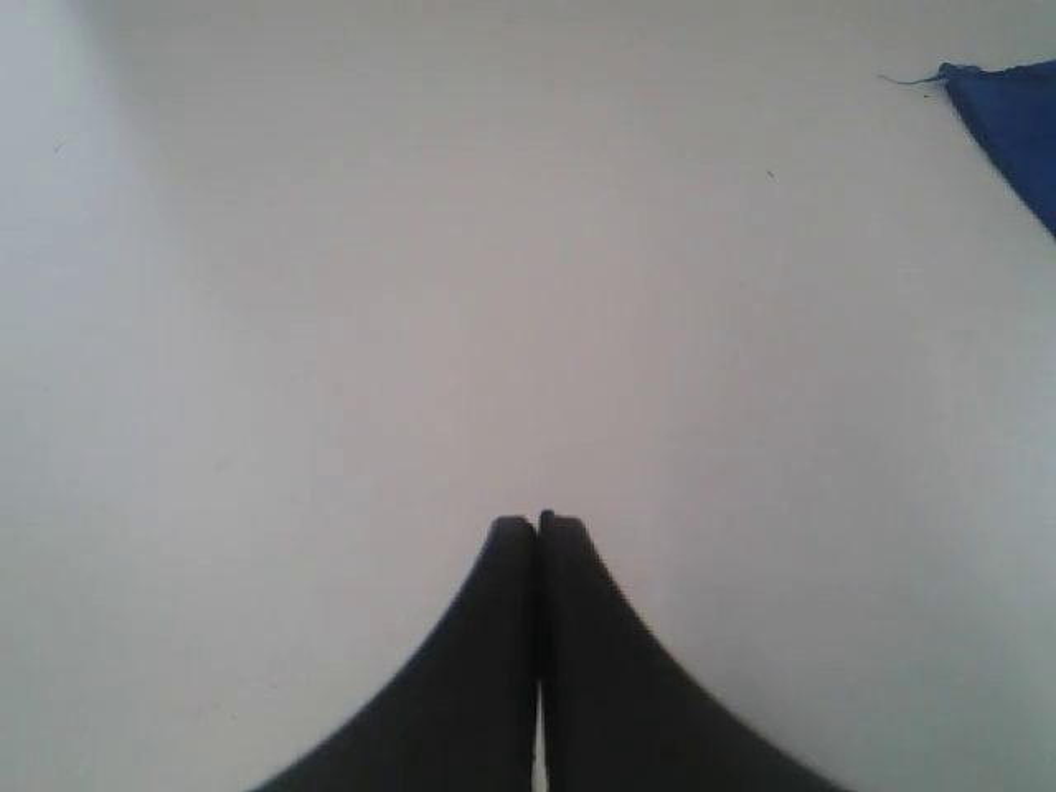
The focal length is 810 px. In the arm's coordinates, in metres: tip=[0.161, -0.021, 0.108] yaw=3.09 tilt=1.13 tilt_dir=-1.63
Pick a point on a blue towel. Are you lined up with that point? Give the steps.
Blue towel: at (1010, 124)
Going straight down, the gripper lands: below the image
Error right in the image: about 0.232 m
Error up in the image: about 0.293 m
Image right, in the arm's axes = (cos(yaw), sin(yaw)) = (cos(3.09), sin(3.09)) = (-0.999, 0.052)
Image up, in the arm's axes = (-sin(yaw), cos(yaw)) = (-0.052, -0.999)
Move = error right * image right + error up * image up = 0.232 * (-0.999, 0.052) + 0.293 * (-0.052, -0.999) = (-0.247, -0.281) m
New position = tip + move = (0.161, -0.021) + (-0.247, -0.281) = (-0.086, -0.302) m
Length of the move = sqrt((-0.247)^2 + (-0.281)^2) = 0.374 m
Lined up (within 0.02 m)? 0.374 >= 0.02, so no
